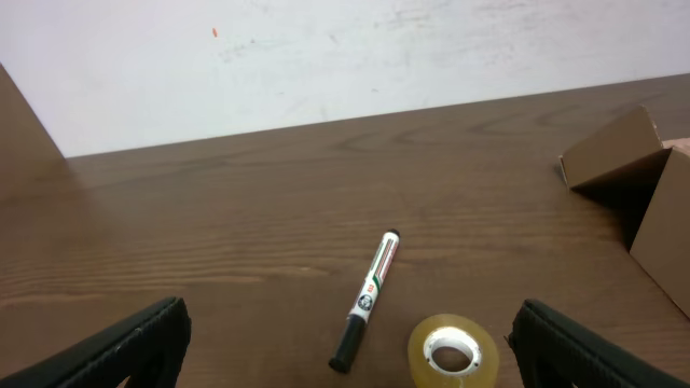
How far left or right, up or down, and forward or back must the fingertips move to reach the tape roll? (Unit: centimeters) Right: 6.7 centimetres; down: 11.1 centimetres; forward: 9.8 centimetres
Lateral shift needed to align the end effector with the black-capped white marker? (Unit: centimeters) Right: 0.9 centimetres
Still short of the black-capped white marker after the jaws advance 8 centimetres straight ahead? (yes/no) Yes
